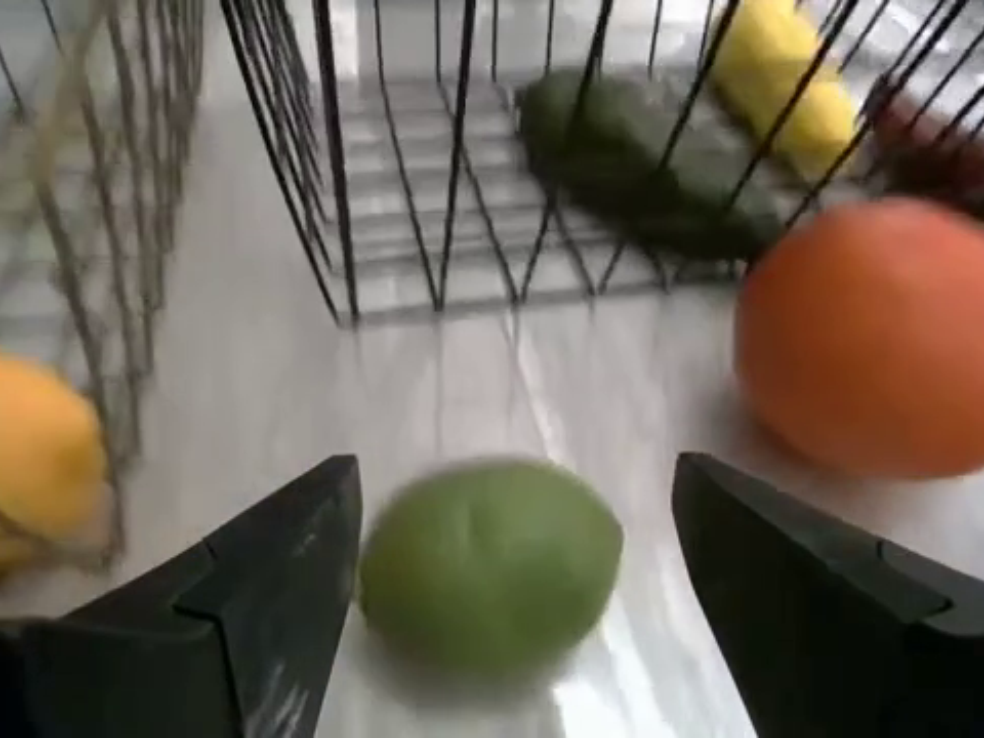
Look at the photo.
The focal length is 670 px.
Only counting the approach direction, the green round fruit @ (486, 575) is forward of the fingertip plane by 1.6 cm.
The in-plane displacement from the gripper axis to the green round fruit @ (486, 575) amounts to 0.4 cm left and 3.0 cm down.
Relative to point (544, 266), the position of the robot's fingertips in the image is lower.
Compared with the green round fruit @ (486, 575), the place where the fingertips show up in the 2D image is higher.
